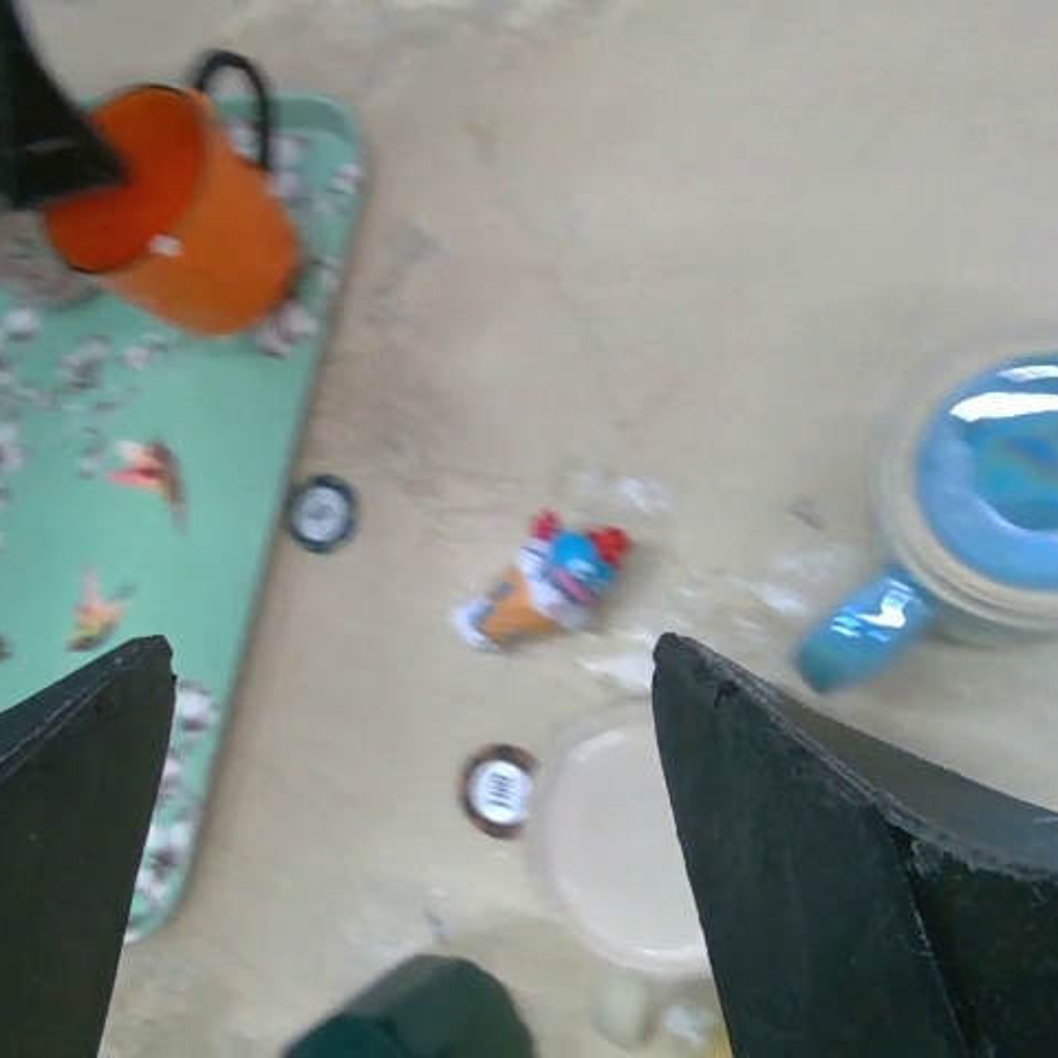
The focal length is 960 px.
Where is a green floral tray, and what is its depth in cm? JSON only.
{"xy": [95, 430], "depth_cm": 54.7}
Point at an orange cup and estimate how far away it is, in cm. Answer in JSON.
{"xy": [179, 236], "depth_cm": 39.8}
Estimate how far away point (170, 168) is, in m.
0.441
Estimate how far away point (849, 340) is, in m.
0.382
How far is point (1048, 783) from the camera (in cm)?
33.3
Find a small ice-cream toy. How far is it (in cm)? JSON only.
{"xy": [549, 589], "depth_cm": 38.5}
